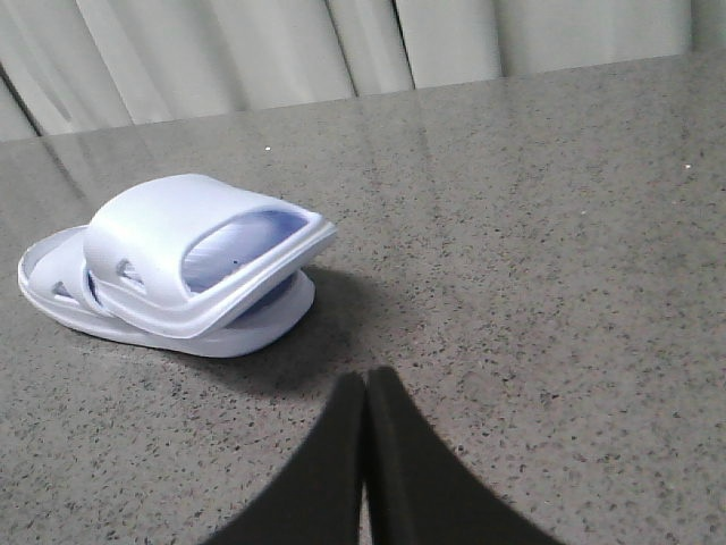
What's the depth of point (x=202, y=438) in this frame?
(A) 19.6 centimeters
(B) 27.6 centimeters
B
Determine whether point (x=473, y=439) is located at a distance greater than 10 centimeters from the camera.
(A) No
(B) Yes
B
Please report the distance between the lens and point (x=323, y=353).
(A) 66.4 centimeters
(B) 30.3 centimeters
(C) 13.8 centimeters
B
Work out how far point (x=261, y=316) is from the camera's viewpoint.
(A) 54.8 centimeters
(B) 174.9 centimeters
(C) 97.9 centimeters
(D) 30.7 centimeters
D
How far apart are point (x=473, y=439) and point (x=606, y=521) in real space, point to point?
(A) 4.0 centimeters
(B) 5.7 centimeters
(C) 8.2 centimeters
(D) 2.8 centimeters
B
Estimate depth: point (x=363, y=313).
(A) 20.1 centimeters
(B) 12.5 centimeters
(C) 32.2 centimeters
C
